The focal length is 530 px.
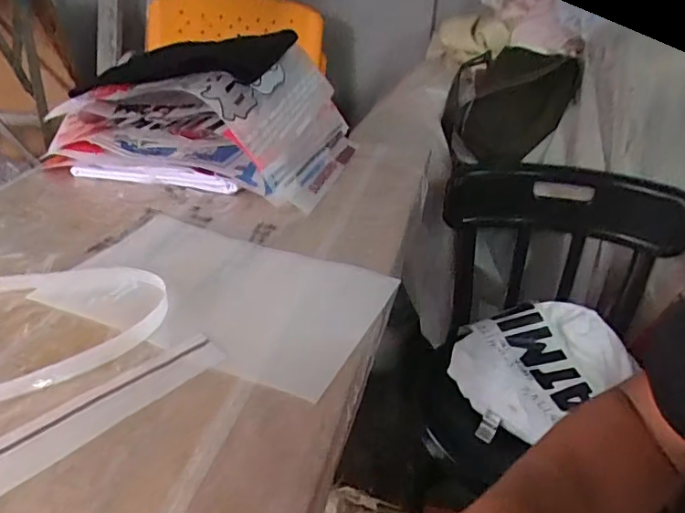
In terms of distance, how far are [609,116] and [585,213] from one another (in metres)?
0.171

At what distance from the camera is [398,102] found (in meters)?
1.146

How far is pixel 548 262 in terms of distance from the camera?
1.081 metres

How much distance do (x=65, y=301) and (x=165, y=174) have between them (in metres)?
0.280

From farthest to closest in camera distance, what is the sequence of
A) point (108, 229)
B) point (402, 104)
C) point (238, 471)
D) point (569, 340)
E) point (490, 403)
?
point (402, 104) → point (569, 340) → point (490, 403) → point (108, 229) → point (238, 471)

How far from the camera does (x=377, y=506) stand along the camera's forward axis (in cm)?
62.9

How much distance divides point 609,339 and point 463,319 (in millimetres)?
292

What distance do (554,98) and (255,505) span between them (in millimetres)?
941

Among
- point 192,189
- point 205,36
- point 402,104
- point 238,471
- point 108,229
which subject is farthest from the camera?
point 205,36

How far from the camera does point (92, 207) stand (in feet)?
2.155

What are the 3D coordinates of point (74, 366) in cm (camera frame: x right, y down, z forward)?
(-21.1, 8.6, 41.9)

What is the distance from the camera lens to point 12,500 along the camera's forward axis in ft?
1.087

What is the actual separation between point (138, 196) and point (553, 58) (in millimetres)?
850

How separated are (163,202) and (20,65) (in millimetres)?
942

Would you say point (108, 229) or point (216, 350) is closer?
point (216, 350)

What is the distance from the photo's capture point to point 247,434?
379 millimetres

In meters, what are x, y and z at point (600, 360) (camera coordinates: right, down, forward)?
(0.440, 0.177, 0.911)

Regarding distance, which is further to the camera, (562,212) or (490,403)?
(562,212)

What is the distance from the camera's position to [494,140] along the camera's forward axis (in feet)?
3.295

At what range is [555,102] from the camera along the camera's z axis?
3.332 ft

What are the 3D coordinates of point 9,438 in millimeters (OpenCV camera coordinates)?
(-231, 126, 370)

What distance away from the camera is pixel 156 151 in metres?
0.745
